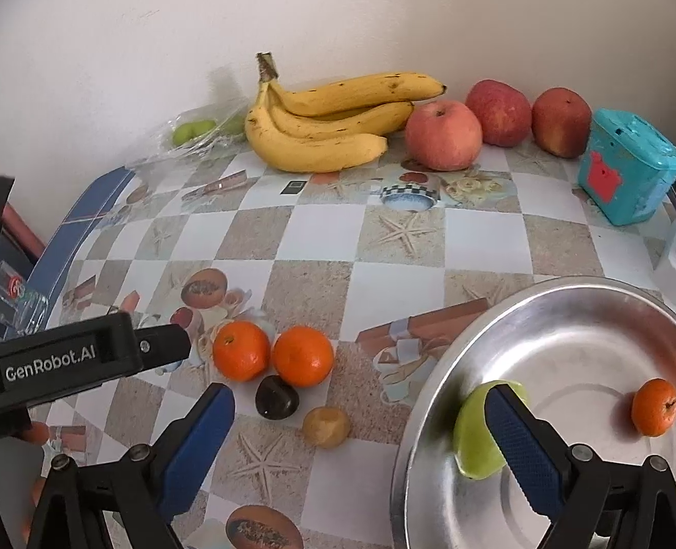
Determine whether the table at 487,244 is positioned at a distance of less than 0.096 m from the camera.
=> no
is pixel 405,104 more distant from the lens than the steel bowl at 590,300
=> yes
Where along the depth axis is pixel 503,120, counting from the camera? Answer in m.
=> around 0.253 m
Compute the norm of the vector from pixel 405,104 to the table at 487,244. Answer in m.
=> around 0.179 m
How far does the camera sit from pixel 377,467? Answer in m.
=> around 0.151 m
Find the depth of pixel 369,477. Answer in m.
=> around 0.148 m
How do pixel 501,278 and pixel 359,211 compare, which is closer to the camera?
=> pixel 501,278
